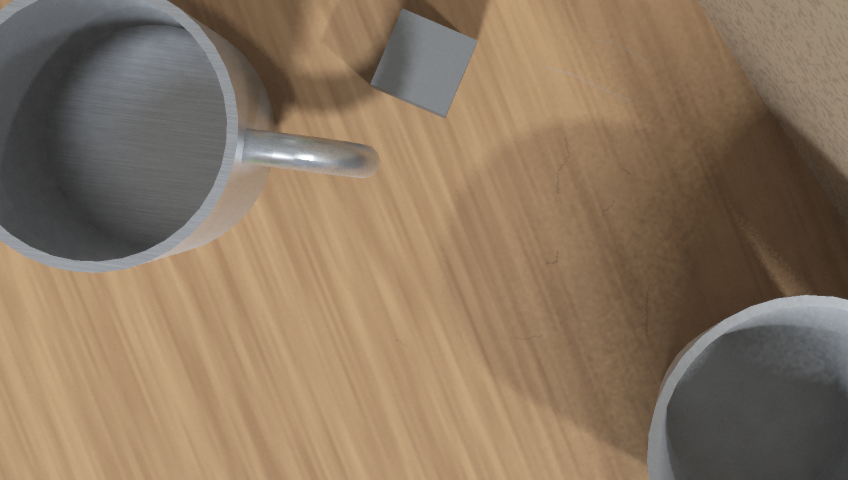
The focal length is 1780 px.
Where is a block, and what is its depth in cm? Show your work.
Location: (423, 63)
Opposite edges: (407, 102), (440, 25)
Apparent size = √((440 - 407)² + (102 - 25)²) = 84 px
Real size ≈ 2.6 cm
Depth = focal length × real size / apparent size = 1780 × 2.6 / 84 = 55.1 cm
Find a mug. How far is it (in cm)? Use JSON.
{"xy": [134, 134], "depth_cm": 58.0}
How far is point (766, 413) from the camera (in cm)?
58.2
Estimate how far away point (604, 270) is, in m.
0.585
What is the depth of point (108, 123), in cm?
58.0
